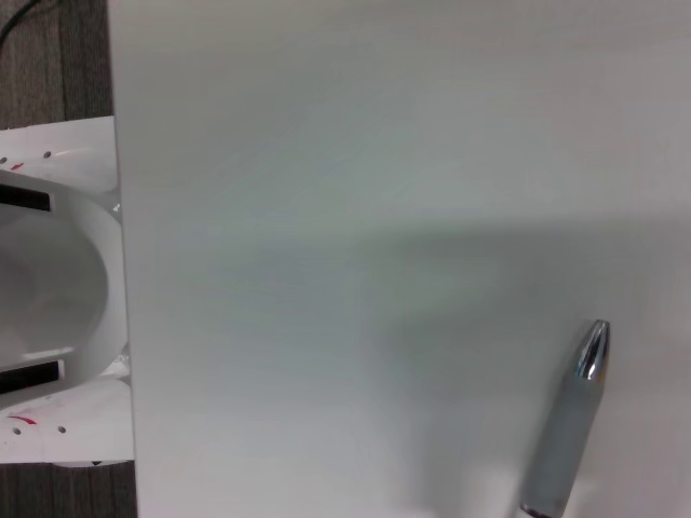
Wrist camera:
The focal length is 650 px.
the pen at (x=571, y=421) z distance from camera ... 18.1 centimeters
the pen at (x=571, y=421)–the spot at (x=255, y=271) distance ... 10.1 centimeters
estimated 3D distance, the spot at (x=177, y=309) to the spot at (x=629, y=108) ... 14.6 centimeters
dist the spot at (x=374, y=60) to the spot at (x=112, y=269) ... 50.6 centimeters
